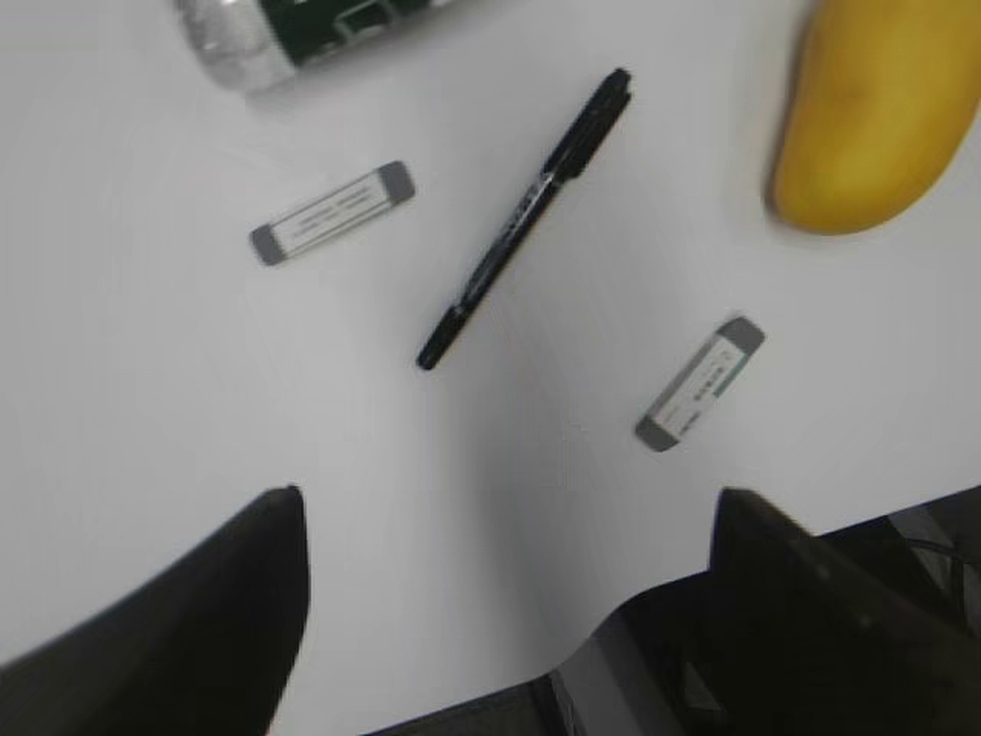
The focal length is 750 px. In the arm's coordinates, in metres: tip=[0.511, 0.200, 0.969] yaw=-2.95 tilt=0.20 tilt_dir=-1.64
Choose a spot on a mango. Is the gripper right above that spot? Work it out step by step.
Mango: at (883, 108)
Spot straight below the gripper: (475, 343)
Error right in the image ≈ 0.136 m
Error up in the image ≈ 0.090 m
Image right, in the arm's axes = (cos(yaw), sin(yaw)) = (cos(-2.95), sin(-2.95)) = (-0.982, -0.190)
Image up, in the arm's axes = (-sin(yaw), cos(yaw)) = (0.190, -0.982)
Move = error right · image right + error up · image up = 0.136 · (-0.982, -0.190) + 0.090 · (0.190, -0.982) = (-0.116, -0.114) m
Target = tip + move = (0.511, 0.200) + (-0.116, -0.114) = (0.395, 0.086) m
Distance to move = √((-0.116)² + (-0.114)²) = 0.163 m
Lined up (within 0.02 m)? 0.163 ≥ 0.02, so no
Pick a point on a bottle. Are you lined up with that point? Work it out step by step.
Bottle: at (250, 45)
Spot straight below the gripper: (475, 343)
Error right in the image ≈ -0.078 m
Error up in the image ≈ 0.109 m
Image right, in the arm's axes = (cos(yaw), sin(yaw)) = (cos(-2.95), sin(-2.95)) = (-0.982, -0.190)
Image up, in the arm's axes = (-sin(yaw), cos(yaw)) = (0.190, -0.982)
Move = error right · image right + error up · image up = -0.078 · (-0.982, -0.190) + 0.109 · (0.190, -0.982) = (0.097, -0.092) m
Target = tip + move = (0.511, 0.200) + (0.097, -0.092) = (0.608, 0.108) m
Distance to move = √(0.097² + (-0.092)²) = 0.134 m
Lined up (within 0.02 m)? 0.134 ≥ 0.02, so no
